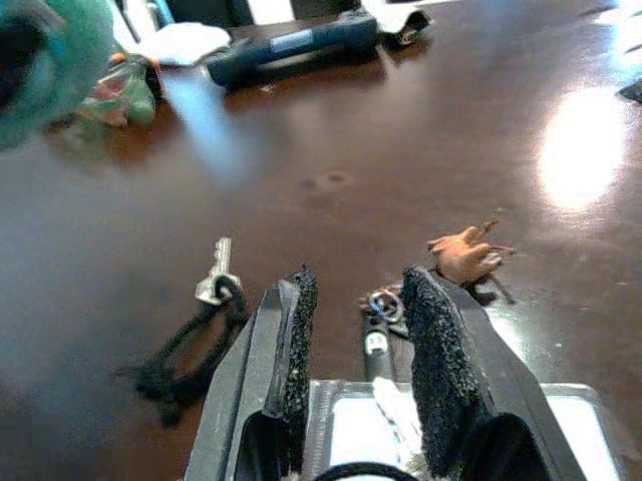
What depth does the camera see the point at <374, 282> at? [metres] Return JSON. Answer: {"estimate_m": 0.205}
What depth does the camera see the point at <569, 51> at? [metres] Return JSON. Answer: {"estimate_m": 0.351}
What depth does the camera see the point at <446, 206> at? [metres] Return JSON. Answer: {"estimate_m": 0.239}
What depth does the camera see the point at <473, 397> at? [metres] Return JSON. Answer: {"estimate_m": 0.067}
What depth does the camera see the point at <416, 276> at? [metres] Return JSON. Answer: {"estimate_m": 0.106}
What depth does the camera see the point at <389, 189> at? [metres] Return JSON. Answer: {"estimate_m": 0.271}
